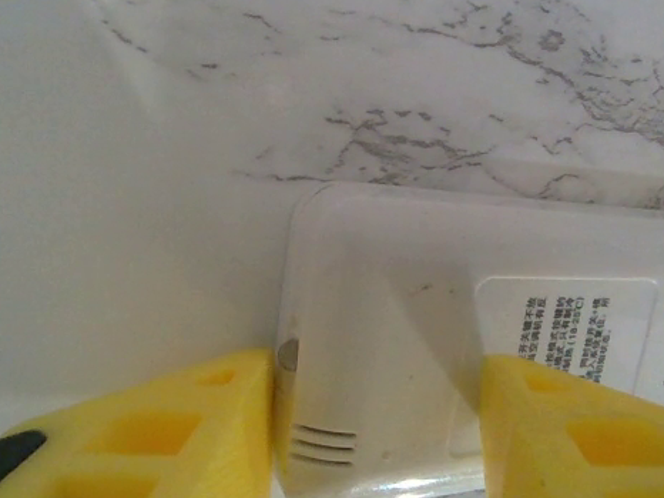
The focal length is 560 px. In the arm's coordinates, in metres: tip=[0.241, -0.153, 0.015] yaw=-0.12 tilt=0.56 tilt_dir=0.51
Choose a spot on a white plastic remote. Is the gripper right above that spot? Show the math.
White plastic remote: at (392, 296)
Going straight down, the gripper lands at: (381, 381)
Offset right in the image ≈ -0.003 m
Offset up in the image ≈ 0.019 m
Image right, in the arm's axes = (cos(yaw), sin(yaw)) = (cos(-0.12), sin(-0.12)) = (0.993, -0.120)
Image up, in the arm's axes = (-sin(yaw), cos(yaw)) = (0.120, 0.993)
Move = offset right × image right + offset up × image up = -0.003 × (0.993, -0.120) + 0.019 × (0.120, 0.993) = (-0.001, 0.019) m
Target = tip + move = (0.241, -0.153) + (-0.001, 0.019) = (0.240, -0.134) m
Length of the move = √((-0.001)² + 0.019²) = 0.019 m
Lined up (within 0.02 m)? 0.019 < 0.02, so yes
